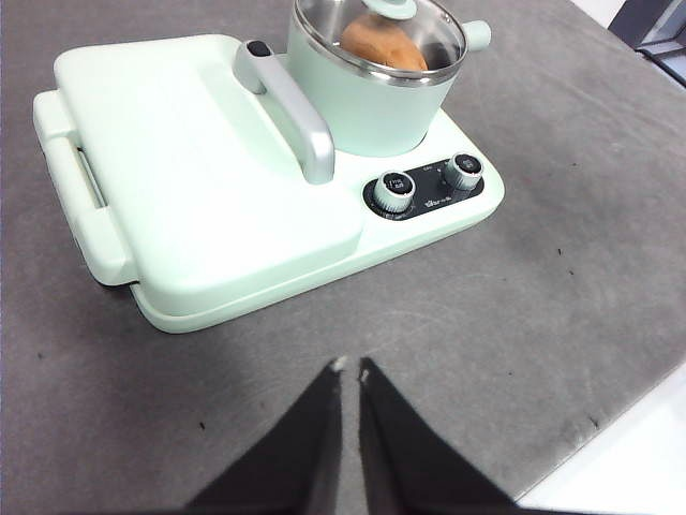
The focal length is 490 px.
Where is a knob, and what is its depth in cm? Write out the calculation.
Location: (393, 190)
Edges: (376, 185), (412, 198)
Size in the image = sqrt((412 - 376)^2 + (198 - 185)^2) = 38 px
True size: about 3.2 cm
Depth = focal length * true size / size in the image = 490 * 3.2 / 38 = 41.3 cm
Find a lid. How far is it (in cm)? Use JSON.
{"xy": [432, 29], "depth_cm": 44.8}
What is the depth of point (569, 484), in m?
0.379
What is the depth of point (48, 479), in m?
0.302
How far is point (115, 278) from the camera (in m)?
0.316
